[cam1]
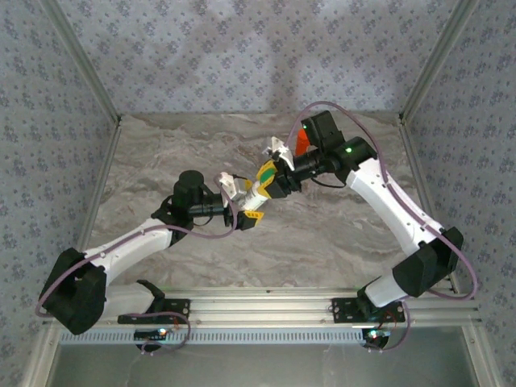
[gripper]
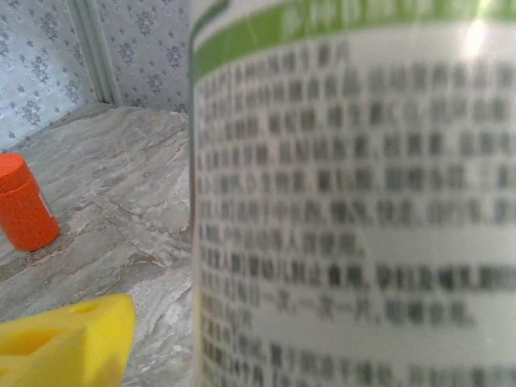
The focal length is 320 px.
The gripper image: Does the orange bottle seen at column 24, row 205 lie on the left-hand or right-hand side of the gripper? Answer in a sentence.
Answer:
For alignment with the orange bottle seen at column 24, row 205, the direction of travel is left.
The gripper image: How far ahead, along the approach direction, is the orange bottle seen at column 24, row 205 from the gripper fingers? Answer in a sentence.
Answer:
The forward offset of the orange bottle seen at column 24, row 205 from the gripper's fingertips along the approach axis is 9.3 inches.
